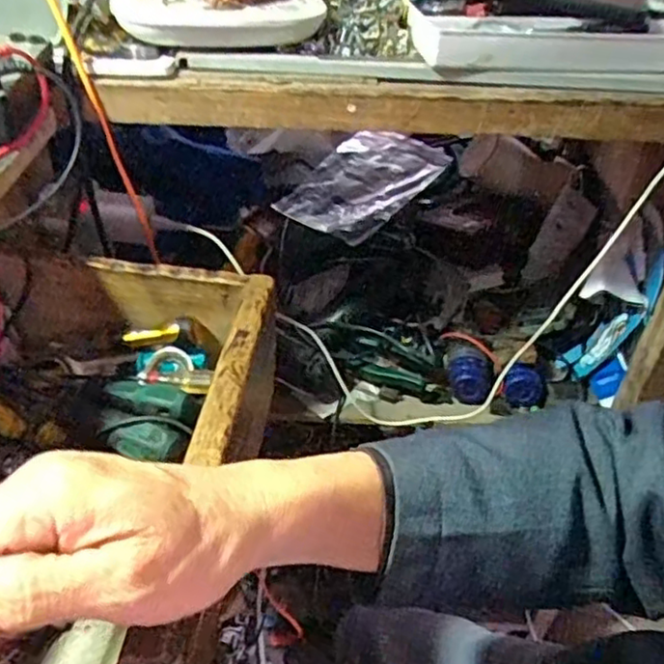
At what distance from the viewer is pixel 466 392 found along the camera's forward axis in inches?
30.72

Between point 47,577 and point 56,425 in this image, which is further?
point 56,425

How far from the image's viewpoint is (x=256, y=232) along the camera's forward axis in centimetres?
86.4

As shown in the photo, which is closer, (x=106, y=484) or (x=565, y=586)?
(x=106, y=484)

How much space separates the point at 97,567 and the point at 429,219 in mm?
693

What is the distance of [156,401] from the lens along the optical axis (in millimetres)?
442

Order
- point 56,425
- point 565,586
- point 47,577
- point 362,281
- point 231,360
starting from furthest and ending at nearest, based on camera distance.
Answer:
point 362,281, point 56,425, point 231,360, point 565,586, point 47,577

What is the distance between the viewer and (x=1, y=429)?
45.0cm

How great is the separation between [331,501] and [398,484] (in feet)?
0.124

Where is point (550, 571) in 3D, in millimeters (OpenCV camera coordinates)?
(108, 119, 338)

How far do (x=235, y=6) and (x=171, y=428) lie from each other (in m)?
0.321

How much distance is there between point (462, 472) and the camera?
1.083 ft

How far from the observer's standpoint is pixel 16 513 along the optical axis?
0.226 m

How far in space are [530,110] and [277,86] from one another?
191 mm

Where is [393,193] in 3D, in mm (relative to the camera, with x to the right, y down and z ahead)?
(80, -182, 875)

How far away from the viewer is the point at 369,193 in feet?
2.864

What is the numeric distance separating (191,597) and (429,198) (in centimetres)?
70.9

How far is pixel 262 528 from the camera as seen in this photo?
272 millimetres

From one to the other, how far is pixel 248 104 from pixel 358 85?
0.085 meters

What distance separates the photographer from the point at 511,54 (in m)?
0.498

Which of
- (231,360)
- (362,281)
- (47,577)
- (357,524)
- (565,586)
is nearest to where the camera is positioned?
(47,577)

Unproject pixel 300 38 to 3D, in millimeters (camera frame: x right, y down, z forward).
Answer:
(-24, -225, 505)
